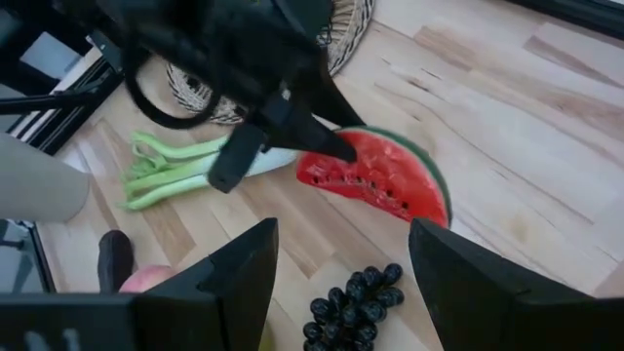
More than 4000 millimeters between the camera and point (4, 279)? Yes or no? No.
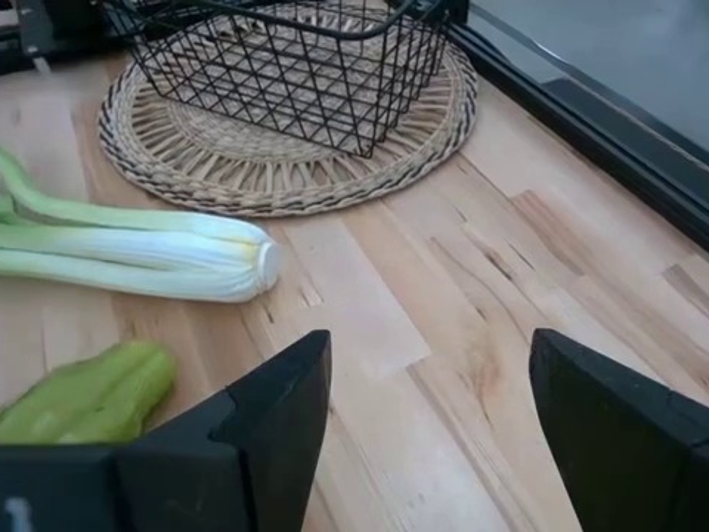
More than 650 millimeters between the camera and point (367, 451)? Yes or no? No.
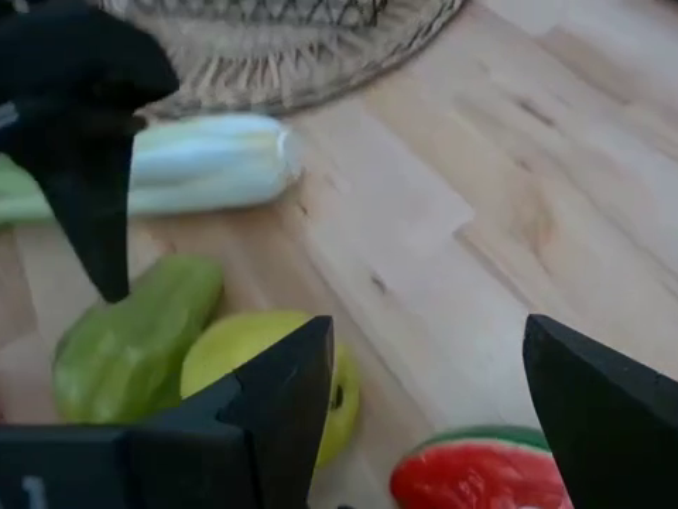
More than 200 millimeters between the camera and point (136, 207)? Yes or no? Yes.
